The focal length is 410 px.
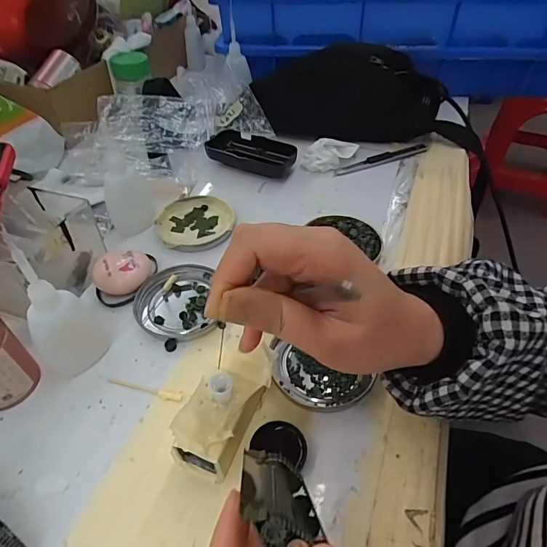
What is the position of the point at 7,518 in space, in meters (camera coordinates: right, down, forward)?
(-0.158, 0.146, 0.243)

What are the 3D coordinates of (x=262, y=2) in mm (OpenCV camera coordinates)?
(-15, -366, 556)

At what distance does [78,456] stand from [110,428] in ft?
0.08

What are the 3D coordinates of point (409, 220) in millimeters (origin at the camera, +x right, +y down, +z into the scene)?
(141, -55, 427)

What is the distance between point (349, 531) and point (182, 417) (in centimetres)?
11.6

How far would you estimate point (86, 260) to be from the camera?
36.4 cm

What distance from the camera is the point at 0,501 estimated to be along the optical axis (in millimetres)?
250

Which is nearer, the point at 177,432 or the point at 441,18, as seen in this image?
the point at 177,432

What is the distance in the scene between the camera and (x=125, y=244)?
0.42m

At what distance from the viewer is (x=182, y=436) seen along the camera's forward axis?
23.5 centimetres

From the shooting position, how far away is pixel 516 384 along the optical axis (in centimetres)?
24.8

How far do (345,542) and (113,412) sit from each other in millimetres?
172

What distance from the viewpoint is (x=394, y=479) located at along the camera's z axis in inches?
10.01

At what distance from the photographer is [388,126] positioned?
22.47 inches

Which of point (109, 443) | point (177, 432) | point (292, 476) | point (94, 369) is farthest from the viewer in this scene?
point (94, 369)

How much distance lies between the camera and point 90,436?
277 mm

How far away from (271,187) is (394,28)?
328 mm

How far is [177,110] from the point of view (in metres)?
0.54

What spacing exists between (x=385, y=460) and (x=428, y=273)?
0.12 meters

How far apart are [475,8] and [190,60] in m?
0.46

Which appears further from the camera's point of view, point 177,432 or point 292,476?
point 177,432

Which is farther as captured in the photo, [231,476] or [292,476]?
[231,476]

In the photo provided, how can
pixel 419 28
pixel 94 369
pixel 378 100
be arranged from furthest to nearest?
1. pixel 419 28
2. pixel 378 100
3. pixel 94 369
